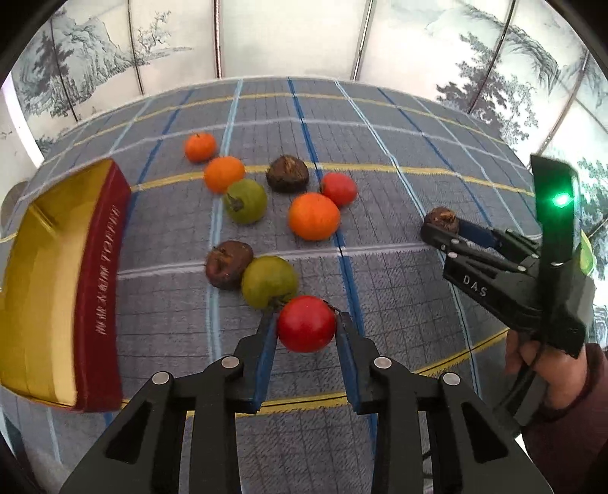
Which one is closer up, the point at (140, 377) or the point at (308, 116)?

the point at (140, 377)

Guess how far the point at (439, 135) is from the lens.

~33.7 centimeters

Is the point at (369, 391) further away from the camera than the point at (399, 209)? (yes/no)

no

From the camera, how far is the point at (201, 311)?

~15.3 centimeters

What is the true 3D distance from the point at (308, 116) to the point at (350, 162)?

~12.0 centimeters

Estimate depth: the point at (350, 162).

~25.0 centimeters

